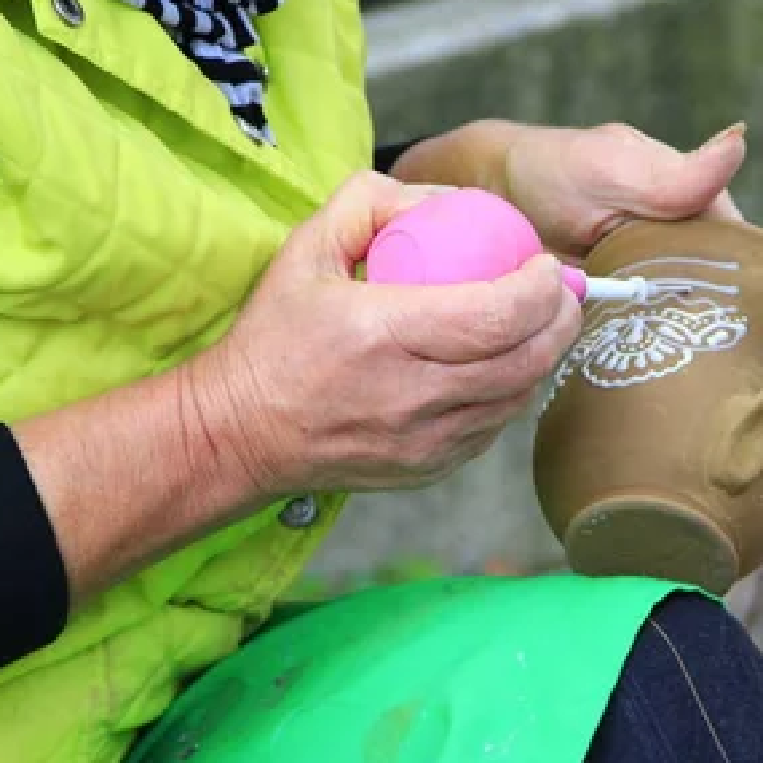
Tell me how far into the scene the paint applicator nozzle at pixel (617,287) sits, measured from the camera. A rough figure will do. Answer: ~4 feet
